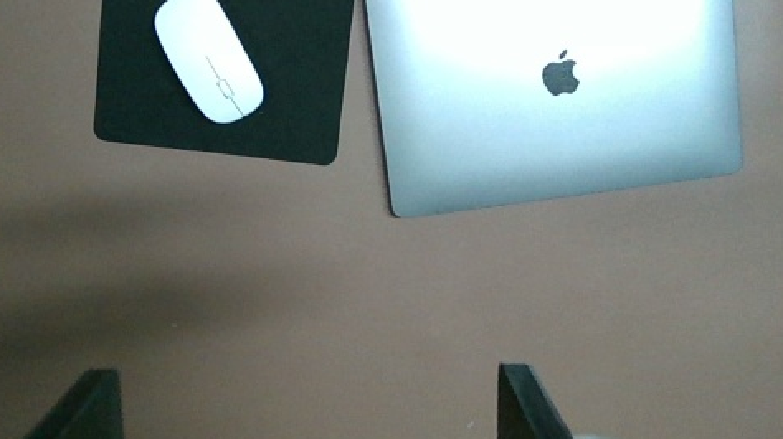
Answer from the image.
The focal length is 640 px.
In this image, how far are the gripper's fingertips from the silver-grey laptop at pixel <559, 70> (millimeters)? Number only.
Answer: 426
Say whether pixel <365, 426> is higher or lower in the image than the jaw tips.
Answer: lower
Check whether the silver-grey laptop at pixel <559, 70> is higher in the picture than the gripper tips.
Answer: yes
